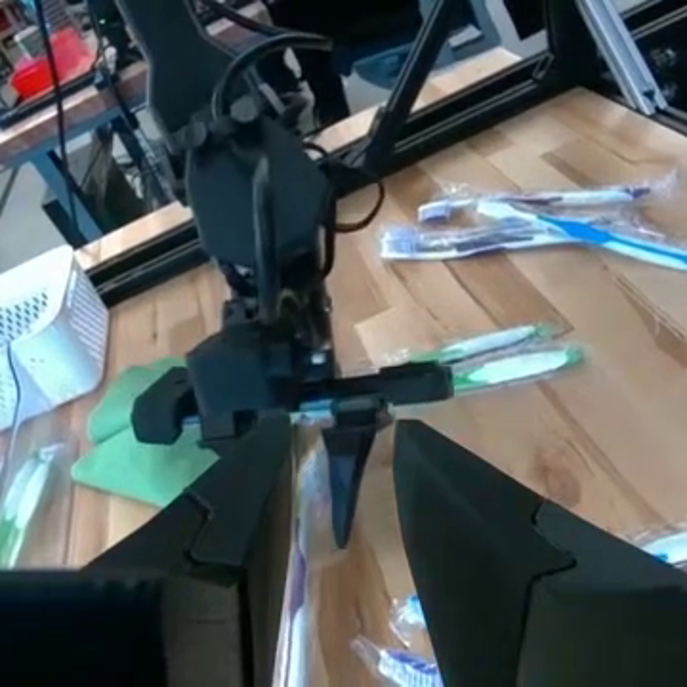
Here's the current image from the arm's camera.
**Question:** Moving the green cloth @ (140, 470) away from the photo's centre by pushing: which side is the pusher on, right or left?
**Answer:** Right

**Question:** Pulling the green cloth @ (140, 470) toward the side edge of the photo it's farthest from: right or left?
**Answer:** Right

